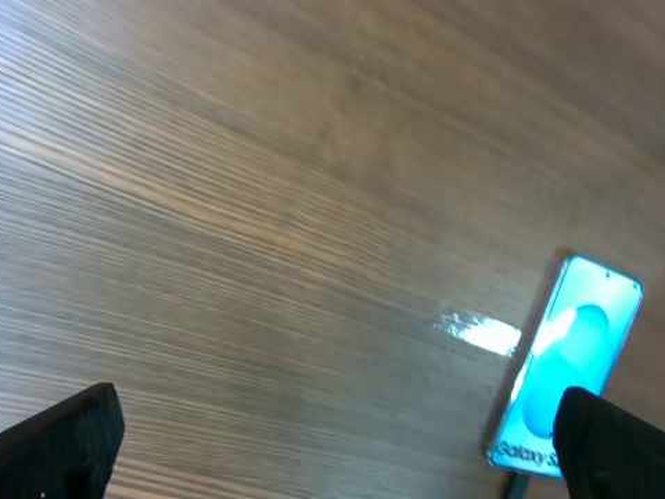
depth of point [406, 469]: 273 mm.
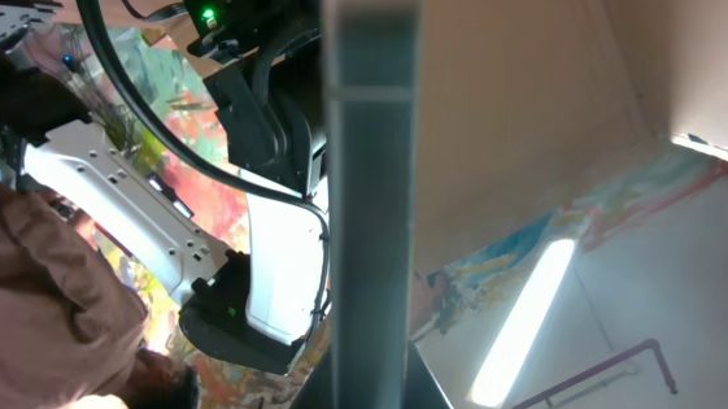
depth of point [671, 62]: 731 mm.
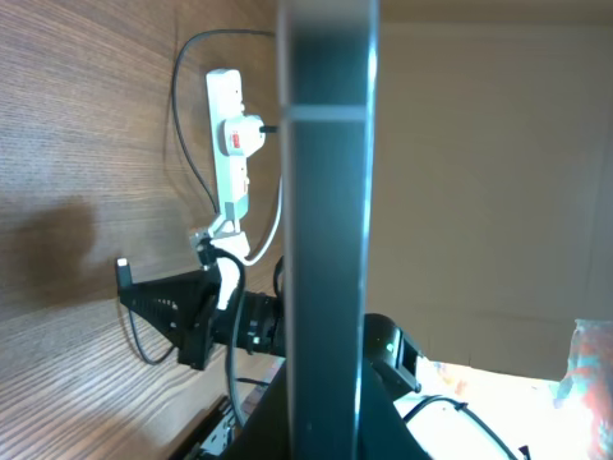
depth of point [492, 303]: 916 mm.
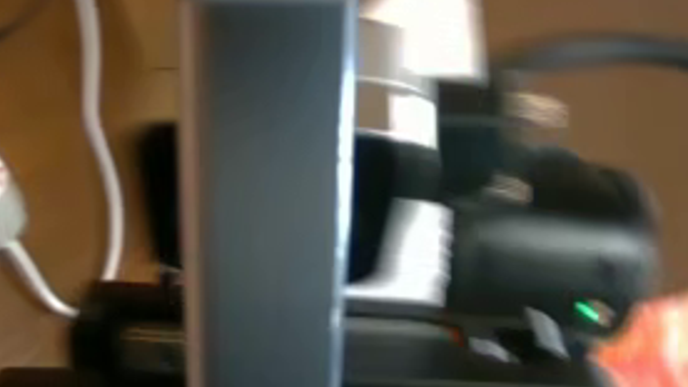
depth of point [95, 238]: 710 mm.
